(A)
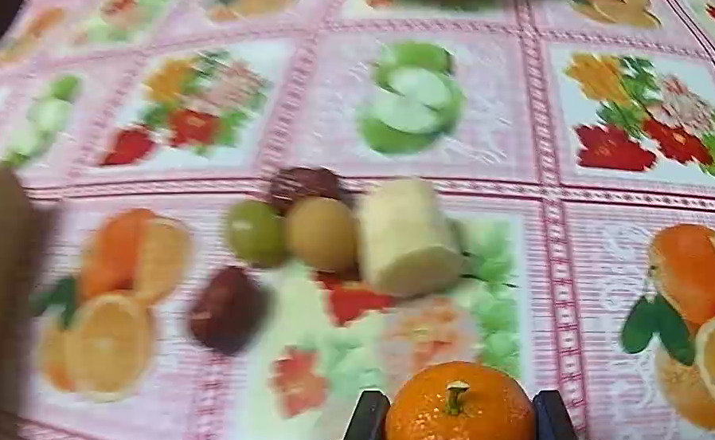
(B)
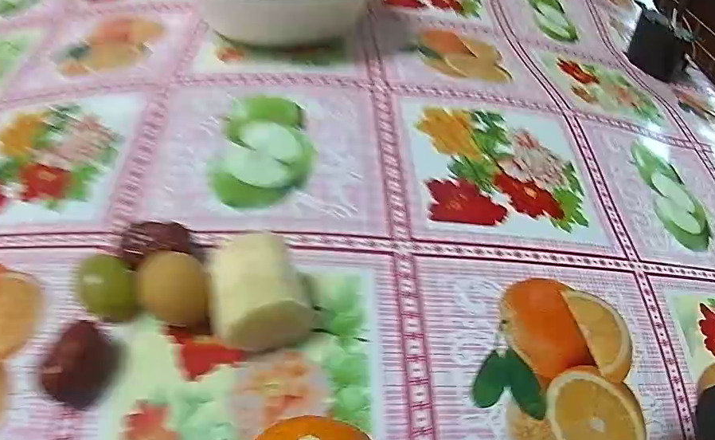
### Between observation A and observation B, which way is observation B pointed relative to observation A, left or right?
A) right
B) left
A

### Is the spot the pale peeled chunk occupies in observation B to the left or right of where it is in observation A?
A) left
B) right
A

